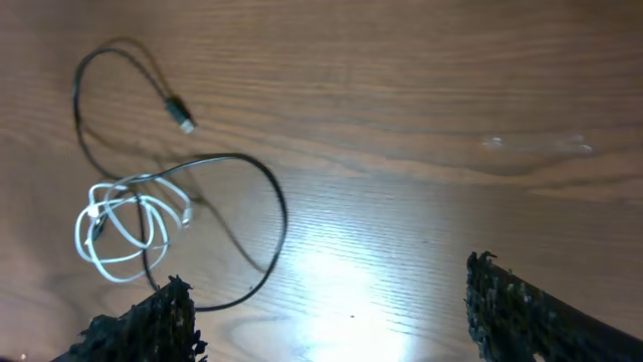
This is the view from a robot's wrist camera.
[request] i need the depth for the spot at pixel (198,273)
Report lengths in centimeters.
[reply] 40.9 cm.
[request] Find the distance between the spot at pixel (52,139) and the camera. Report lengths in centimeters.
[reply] 42.9 cm.
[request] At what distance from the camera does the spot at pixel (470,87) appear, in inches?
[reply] 11.3 in.
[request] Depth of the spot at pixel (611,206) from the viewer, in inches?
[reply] 10.9 in.
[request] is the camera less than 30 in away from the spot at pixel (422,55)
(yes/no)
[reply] Yes.
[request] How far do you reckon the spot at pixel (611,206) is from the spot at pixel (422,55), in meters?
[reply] 0.207 m.
